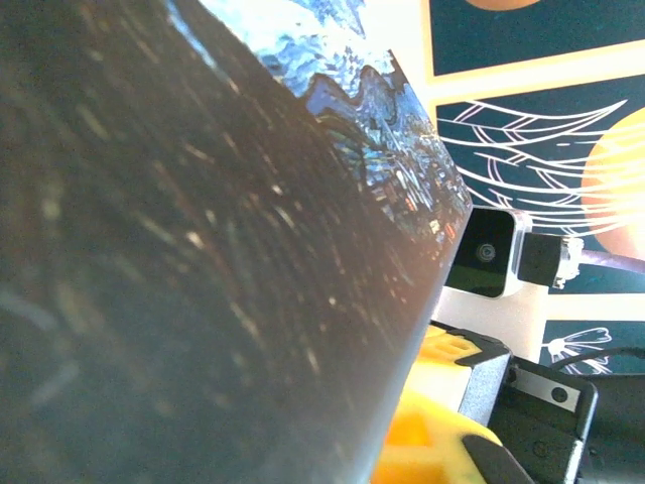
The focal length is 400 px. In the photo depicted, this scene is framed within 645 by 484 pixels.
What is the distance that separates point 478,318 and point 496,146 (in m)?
0.471

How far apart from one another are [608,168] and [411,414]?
0.634m

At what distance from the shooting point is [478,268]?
0.189m

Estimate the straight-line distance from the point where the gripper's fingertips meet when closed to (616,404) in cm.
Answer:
18.8

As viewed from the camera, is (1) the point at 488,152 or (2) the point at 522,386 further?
(1) the point at 488,152

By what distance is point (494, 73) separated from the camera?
56.5cm

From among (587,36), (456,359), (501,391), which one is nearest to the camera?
(456,359)

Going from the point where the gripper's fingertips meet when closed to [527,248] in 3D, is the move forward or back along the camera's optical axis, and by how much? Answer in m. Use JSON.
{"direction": "forward", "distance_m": 0.088}

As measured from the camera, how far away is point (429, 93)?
59.6 cm

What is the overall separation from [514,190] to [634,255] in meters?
0.192

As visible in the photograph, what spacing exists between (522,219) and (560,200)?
0.481 meters

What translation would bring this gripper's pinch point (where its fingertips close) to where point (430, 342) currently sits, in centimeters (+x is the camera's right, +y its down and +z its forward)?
(4.0, 0.3, 5.7)

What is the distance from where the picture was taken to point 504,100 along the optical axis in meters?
0.570

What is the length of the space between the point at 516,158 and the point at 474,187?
0.071m

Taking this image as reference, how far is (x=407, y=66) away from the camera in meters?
0.594

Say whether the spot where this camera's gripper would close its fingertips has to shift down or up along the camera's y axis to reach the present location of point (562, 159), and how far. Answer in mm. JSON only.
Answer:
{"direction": "up", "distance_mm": 156}

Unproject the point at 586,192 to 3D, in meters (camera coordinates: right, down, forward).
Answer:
(0.383, -0.075, 0.569)

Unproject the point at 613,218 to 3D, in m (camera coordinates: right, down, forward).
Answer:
(0.421, -0.037, 0.568)

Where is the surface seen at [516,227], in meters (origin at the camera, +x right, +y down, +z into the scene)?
(0.088, -0.008, 0.178)

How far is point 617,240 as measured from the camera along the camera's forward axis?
574 millimetres

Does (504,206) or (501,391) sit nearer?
(501,391)

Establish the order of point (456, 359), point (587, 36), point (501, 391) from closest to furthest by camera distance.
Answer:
point (456, 359) → point (501, 391) → point (587, 36)

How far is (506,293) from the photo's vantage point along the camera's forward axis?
7.15 inches

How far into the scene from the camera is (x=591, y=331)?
0.615 meters

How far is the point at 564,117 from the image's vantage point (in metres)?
0.554

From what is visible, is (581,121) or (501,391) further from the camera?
(581,121)
